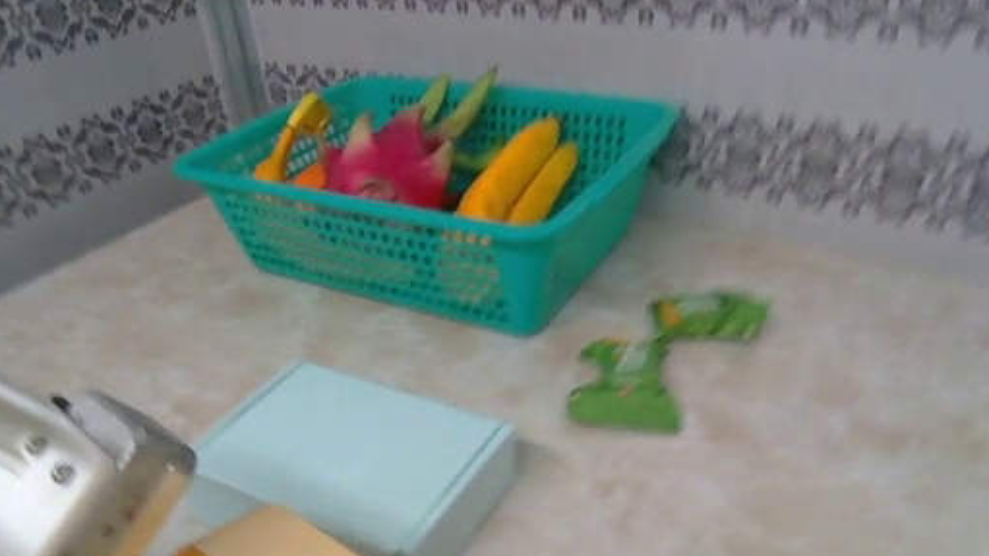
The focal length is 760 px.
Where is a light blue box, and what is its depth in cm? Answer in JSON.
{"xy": [399, 473], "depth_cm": 38.5}
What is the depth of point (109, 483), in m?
0.210
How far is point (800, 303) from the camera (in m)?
0.561
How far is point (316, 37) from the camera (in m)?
0.806
